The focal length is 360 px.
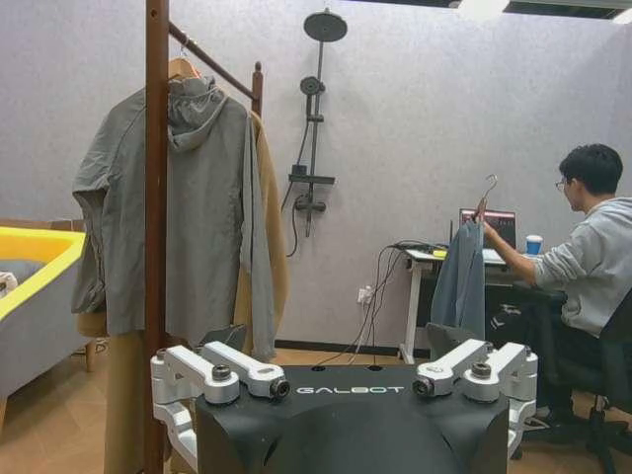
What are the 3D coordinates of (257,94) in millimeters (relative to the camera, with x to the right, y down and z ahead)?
(-218, -588, 1498)

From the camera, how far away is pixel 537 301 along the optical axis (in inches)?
55.20

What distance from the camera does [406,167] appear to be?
87.65 inches

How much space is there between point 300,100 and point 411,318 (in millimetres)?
1486

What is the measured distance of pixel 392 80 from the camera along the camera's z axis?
2.166 metres

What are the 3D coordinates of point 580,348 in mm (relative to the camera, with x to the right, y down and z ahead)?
(1046, 439, 1365)

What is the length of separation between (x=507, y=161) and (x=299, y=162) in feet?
4.232

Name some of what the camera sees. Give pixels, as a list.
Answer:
- metal hook (488, 188)

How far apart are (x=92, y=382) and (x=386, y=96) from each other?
2264mm

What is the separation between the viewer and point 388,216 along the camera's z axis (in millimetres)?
2263

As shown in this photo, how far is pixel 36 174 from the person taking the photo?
7.482 ft

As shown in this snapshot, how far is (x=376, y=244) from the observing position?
2.285 m

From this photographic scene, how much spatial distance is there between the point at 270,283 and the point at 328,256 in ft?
4.484

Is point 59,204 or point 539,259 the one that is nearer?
point 539,259

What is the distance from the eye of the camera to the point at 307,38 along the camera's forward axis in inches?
84.39

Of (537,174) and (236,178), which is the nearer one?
(236,178)

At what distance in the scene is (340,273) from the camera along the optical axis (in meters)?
2.314

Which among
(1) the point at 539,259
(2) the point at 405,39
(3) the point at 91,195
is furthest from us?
(2) the point at 405,39
